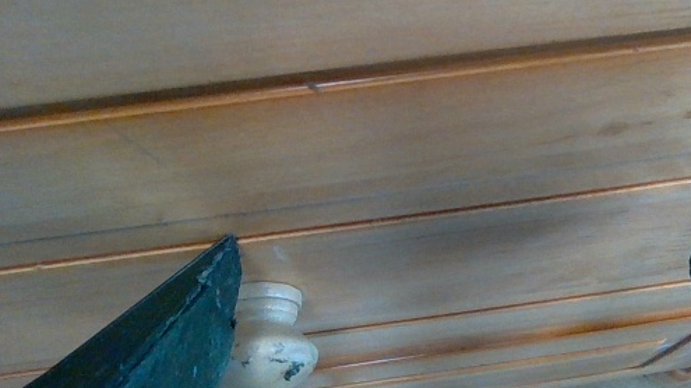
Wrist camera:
Give the vertical distance between the gripper's pointing direction and the pale knob at x=261, y=339 in the hand-mounted camera view.

2.2 centimeters down

How far sideways must you move the gripper to be aligned with the pale knob at x=261, y=339?

3.7 centimeters left

